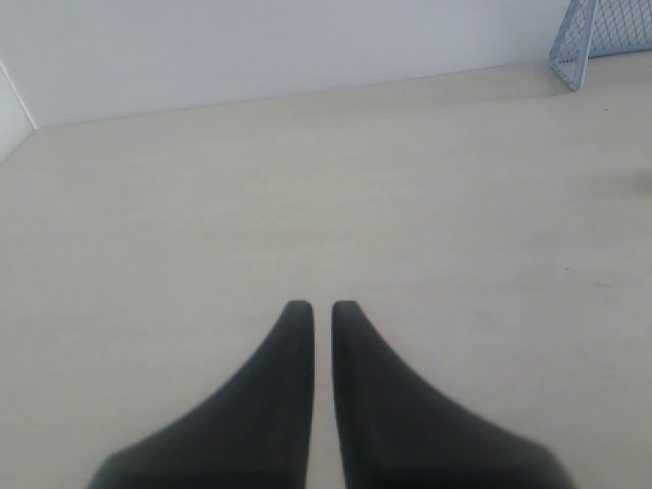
- goal (x, y): [600, 42]
- distance pixel [261, 133] to pixel [279, 87] (cm): 10.9
